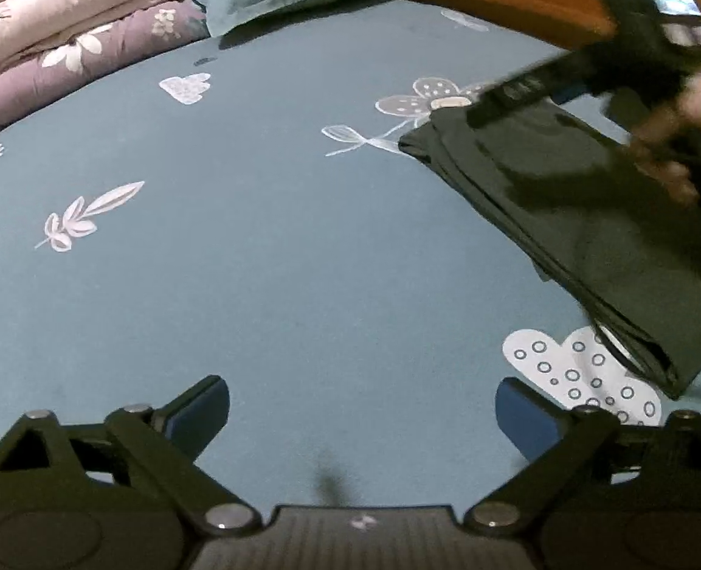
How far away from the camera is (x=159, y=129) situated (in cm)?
47.4

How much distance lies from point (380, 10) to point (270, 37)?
0.749 feet

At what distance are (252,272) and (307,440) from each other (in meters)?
0.129

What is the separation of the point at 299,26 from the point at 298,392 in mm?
692

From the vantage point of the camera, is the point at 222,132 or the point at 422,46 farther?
the point at 422,46

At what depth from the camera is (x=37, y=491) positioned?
5.9cm

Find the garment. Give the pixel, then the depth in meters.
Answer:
[611, 224], 0.297 meters

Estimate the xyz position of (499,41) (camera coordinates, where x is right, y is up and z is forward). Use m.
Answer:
(0.229, 0.377, 0.605)

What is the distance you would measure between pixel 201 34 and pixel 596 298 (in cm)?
78.7

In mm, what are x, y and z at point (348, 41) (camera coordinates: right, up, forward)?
(-5, 371, 624)

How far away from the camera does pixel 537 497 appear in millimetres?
66

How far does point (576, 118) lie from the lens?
0.399m

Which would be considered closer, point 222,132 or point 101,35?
point 222,132

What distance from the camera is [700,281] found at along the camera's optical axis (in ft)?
0.844

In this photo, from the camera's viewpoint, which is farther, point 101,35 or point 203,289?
point 101,35

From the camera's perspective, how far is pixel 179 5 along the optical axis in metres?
0.693

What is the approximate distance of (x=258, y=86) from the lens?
0.529 metres

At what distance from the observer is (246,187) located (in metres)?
0.376
